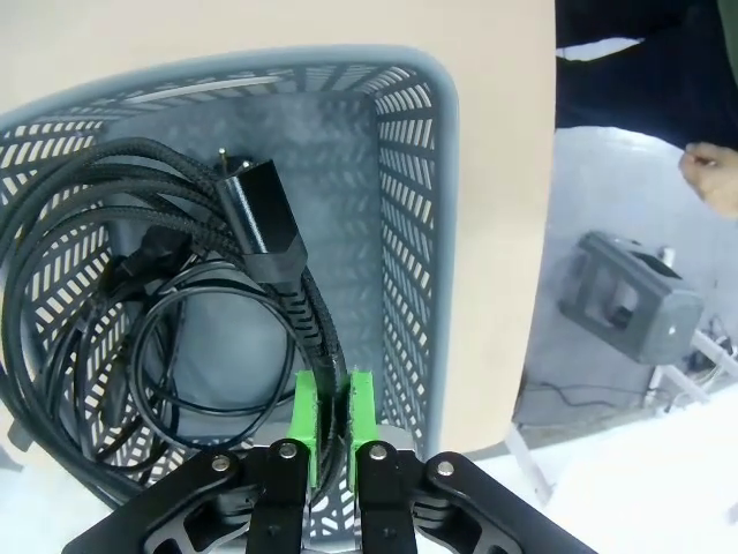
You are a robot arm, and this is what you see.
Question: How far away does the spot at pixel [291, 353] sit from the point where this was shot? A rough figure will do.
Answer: 32 cm

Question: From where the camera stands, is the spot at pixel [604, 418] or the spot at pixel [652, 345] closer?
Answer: the spot at pixel [652, 345]

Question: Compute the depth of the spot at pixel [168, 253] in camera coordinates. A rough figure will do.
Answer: 24 cm

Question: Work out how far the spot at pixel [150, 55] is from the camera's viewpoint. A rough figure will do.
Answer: 23 cm

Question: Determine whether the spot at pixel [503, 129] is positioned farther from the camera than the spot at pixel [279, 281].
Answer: yes

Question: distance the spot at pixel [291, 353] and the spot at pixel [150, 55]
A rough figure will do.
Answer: 25 cm

